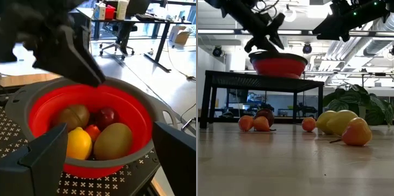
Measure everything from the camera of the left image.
I'm teleoperating. How do I nudge the gripper in its own frame to get to the lemon near (77, 142)? Tell me briefly. 0.038 m to the left, 0.091 m down and 0.114 m forward, gripper frame.
